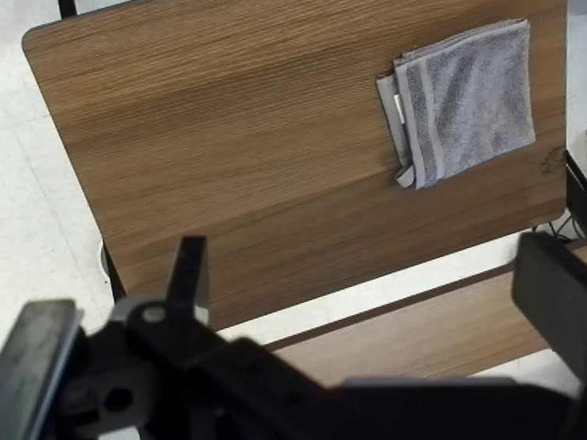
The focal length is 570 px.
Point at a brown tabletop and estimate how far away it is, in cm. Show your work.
Pixel: (228, 120)
Endpoints: (84, 191), (564, 55)
Size in the image = sqrt((564 - 84)^2 + (191 - 55)^2) = 499 px
Actual size: about 65.6 cm
Distance from the camera = focal length * actual size / size in the image = 570 * 65.6 / 499 = 74.9 cm
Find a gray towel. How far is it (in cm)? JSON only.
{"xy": [474, 105], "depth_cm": 76.0}
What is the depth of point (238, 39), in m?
0.655
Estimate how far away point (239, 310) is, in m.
0.820
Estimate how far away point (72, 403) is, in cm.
10.2
